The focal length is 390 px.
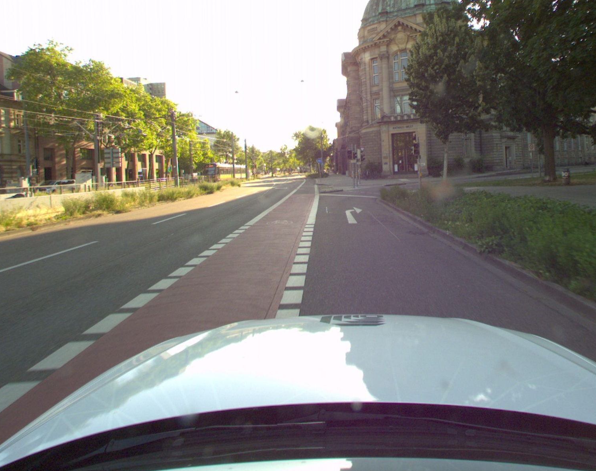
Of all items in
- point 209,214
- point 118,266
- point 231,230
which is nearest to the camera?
point 118,266

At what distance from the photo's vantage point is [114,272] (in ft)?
22.4

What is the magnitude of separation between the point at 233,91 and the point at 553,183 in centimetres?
2507

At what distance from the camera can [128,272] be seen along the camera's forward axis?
6775 millimetres

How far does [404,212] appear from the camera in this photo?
41.2 feet

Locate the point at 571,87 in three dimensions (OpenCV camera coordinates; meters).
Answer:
(8.44, -4.39, 10.35)

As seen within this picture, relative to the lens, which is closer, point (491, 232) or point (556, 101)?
point (491, 232)

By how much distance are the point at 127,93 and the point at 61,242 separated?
5584 cm

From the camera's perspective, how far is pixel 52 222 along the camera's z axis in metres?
13.4

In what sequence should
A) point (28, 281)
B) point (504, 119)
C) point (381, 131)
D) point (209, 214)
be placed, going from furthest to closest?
point (381, 131) > point (504, 119) > point (209, 214) > point (28, 281)

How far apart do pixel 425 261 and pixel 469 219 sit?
3172 mm

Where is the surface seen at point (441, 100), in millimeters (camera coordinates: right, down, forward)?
(6008, -5444, 14781)

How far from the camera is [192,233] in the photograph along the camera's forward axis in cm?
1067

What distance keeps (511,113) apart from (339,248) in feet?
55.1

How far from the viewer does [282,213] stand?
14860 mm

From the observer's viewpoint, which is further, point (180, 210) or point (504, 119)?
point (504, 119)

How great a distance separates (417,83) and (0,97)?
64517 millimetres

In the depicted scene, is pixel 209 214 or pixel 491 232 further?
pixel 209 214

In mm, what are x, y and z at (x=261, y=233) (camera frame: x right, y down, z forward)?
(-845, -83, 10085)

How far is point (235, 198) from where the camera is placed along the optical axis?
80.0 ft

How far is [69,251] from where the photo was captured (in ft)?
29.2

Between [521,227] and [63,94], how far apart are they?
65.4m

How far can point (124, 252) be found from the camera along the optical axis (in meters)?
8.52
